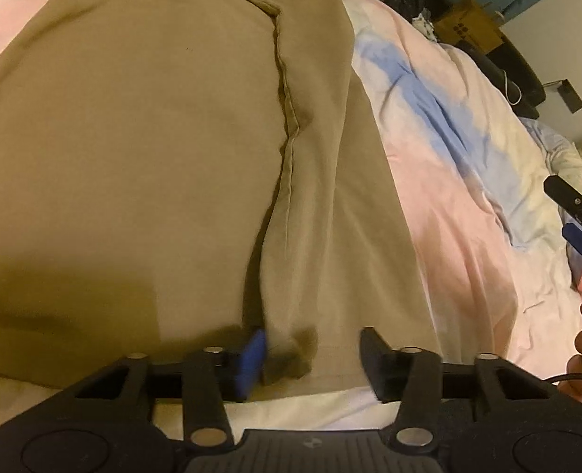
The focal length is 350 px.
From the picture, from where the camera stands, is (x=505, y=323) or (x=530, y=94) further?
(x=530, y=94)

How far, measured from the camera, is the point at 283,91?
27.9cm

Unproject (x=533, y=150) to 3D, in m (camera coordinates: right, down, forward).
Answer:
(0.655, -0.243, 0.767)

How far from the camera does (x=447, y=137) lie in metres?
0.463

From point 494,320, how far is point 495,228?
17.6 centimetres

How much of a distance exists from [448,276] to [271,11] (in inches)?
13.13

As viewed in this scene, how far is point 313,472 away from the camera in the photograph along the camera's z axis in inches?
1.95

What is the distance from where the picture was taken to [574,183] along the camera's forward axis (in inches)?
31.62

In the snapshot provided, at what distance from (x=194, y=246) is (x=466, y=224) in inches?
13.08

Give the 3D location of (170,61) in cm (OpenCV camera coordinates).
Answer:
(-8.7, -12.4, 21.6)

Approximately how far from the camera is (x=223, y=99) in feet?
0.760

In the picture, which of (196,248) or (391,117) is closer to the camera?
(196,248)

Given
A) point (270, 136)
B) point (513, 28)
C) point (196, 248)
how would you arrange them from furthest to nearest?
point (513, 28) > point (270, 136) > point (196, 248)

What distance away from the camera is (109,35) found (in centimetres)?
19.5

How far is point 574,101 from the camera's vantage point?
46.73 inches

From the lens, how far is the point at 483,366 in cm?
8.1

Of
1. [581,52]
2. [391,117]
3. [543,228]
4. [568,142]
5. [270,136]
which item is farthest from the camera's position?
[581,52]

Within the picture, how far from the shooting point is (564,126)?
4.108ft

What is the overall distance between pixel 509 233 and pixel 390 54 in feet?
1.101

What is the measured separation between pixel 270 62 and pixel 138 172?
6.81 inches

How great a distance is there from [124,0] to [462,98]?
0.592 m

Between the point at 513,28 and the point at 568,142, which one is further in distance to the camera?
the point at 513,28

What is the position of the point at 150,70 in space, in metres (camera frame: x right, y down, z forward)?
(-0.096, -0.112, 0.205)
